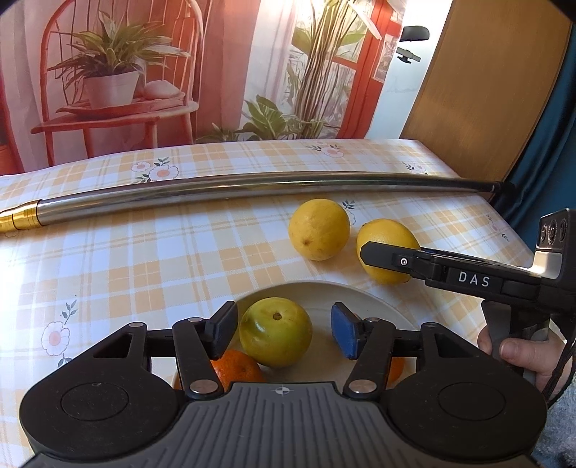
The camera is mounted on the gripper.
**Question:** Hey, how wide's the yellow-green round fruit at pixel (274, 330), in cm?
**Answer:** 4.5

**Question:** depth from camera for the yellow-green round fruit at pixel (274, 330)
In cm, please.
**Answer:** 15.5

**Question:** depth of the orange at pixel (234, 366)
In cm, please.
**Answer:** 14.2

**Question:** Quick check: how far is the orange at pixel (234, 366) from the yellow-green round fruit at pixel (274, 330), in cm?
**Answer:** 3.2

